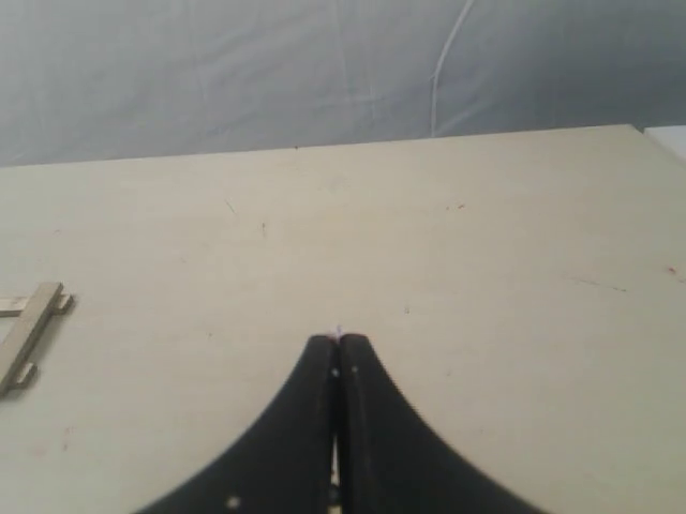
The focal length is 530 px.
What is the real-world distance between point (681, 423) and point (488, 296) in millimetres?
148

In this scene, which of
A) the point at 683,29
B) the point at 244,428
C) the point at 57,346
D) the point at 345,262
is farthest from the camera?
the point at 683,29

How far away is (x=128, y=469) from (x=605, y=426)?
0.28 metres

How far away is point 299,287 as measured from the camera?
437 mm

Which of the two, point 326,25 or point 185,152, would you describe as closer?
point 326,25

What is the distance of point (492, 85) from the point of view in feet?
2.57

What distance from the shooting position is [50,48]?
768 millimetres

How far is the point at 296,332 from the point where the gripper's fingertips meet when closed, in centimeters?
27.7

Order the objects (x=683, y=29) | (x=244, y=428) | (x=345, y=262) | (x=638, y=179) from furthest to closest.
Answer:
(x=683, y=29)
(x=638, y=179)
(x=345, y=262)
(x=244, y=428)

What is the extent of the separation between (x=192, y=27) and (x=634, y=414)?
707 mm

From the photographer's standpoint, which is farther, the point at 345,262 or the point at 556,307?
the point at 345,262

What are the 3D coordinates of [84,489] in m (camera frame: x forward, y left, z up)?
(0.297, 0.144, -0.142)

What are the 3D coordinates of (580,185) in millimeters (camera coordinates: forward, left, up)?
(554, -248, 52)

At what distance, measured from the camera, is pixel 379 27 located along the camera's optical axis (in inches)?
29.45

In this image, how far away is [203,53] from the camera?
77.0cm

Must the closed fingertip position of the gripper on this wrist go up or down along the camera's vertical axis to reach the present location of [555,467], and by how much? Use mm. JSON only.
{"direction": "down", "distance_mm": 96}

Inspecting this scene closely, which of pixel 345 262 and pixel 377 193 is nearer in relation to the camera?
pixel 345 262

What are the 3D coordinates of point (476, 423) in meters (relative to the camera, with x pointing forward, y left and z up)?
(0.319, -0.081, -0.113)

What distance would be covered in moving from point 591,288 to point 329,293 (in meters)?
0.20

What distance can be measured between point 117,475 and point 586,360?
0.986ft

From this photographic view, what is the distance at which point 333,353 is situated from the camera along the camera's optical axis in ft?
0.34

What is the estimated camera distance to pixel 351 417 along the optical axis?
0.277 ft

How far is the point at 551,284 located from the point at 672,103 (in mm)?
545

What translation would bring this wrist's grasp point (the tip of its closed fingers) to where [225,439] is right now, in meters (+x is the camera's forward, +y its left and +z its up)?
(0.199, 0.069, -0.091)

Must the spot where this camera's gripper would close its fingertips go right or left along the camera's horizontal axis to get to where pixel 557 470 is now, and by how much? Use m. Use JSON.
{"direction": "right", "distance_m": 0.119}

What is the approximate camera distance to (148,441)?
322mm

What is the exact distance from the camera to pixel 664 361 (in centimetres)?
35.2
